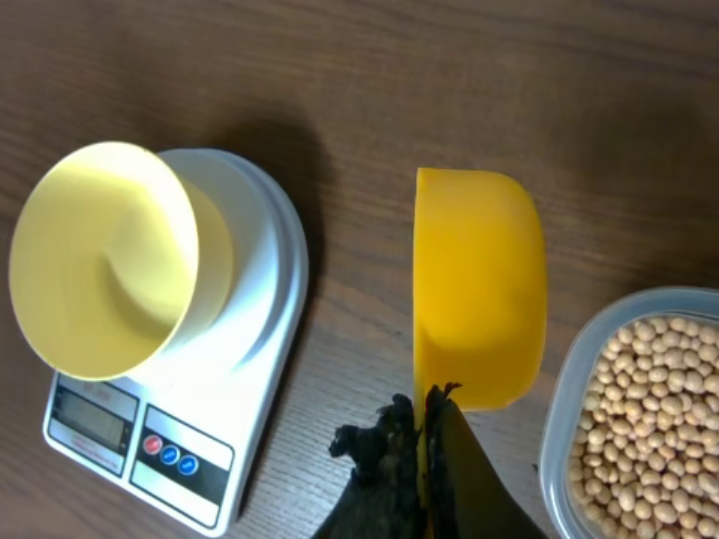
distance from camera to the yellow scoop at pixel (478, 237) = 10.9 centimetres
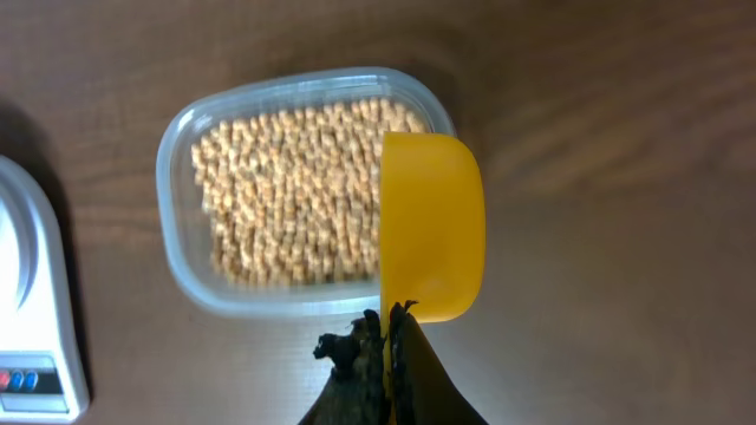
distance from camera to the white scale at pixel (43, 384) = 30.0 centimetres
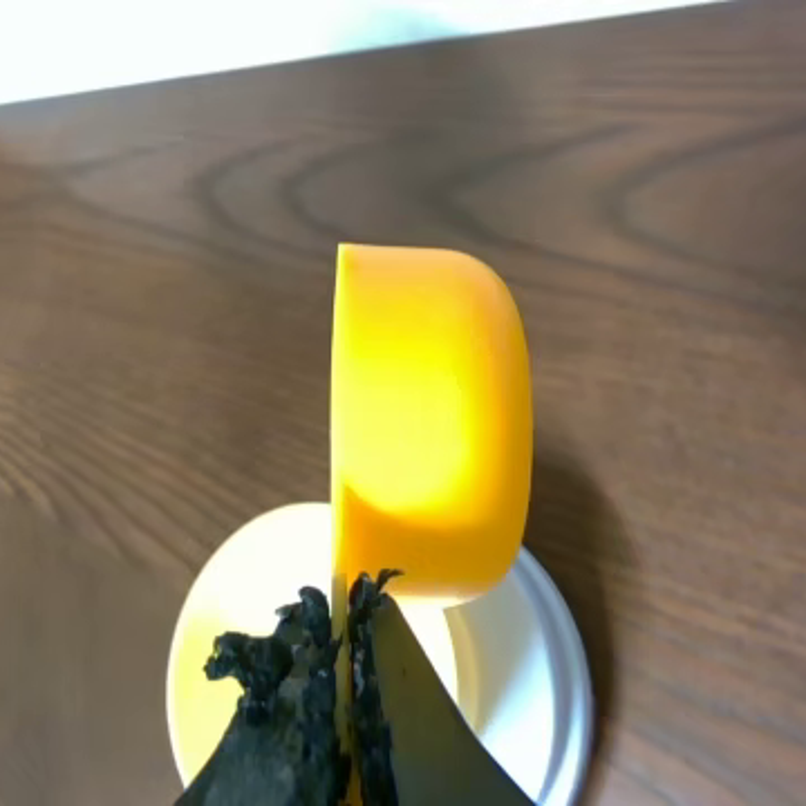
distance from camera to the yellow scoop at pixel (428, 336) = 10.9 centimetres
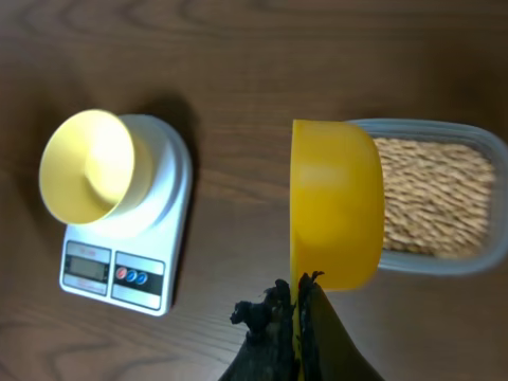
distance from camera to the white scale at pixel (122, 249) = 39.1 centimetres
